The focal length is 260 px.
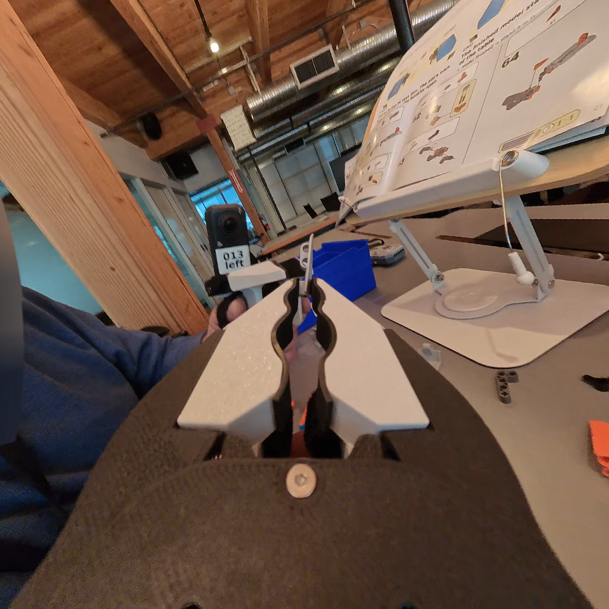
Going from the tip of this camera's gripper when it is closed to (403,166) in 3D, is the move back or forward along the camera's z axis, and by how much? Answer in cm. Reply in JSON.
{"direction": "forward", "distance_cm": 14.0}

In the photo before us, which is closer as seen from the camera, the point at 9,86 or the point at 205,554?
the point at 205,554

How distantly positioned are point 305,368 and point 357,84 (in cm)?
644.1

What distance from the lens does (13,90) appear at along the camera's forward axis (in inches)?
20.98

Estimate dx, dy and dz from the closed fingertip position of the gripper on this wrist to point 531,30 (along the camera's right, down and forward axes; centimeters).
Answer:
(18.3, -20.6, 5.4)

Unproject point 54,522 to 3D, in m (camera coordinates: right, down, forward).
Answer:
(-0.210, 0.183, 0.214)

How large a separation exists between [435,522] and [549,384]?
0.247m

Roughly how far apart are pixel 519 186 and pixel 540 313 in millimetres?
158

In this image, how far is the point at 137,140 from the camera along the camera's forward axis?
4.399m

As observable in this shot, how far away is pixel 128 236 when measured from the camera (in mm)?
656

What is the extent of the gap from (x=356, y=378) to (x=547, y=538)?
0.561ft

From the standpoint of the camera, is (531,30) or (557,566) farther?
(531,30)

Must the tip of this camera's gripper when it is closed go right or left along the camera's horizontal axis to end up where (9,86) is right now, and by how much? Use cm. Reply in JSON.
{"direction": "left", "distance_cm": 61.3}

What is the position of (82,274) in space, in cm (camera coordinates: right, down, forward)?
(-57.3, -7.7, 66.1)

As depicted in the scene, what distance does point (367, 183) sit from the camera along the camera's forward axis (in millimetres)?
338

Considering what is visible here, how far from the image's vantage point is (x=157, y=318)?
0.714 m

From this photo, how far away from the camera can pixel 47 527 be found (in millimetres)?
208

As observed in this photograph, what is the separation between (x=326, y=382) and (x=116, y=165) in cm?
463.5

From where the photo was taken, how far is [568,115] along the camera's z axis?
166 mm

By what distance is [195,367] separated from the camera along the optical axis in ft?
0.256

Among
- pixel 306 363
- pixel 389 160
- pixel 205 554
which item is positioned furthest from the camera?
pixel 306 363

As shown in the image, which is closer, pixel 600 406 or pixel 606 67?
pixel 606 67

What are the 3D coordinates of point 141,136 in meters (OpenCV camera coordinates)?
(-2.889, -2.990, 4.541)

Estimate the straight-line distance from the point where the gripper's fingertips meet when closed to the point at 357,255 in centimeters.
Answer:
36.3

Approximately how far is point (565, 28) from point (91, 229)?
84.1 centimetres

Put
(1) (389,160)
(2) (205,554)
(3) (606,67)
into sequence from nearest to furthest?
(2) (205,554)
(3) (606,67)
(1) (389,160)

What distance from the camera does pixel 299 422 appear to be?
29.0 centimetres
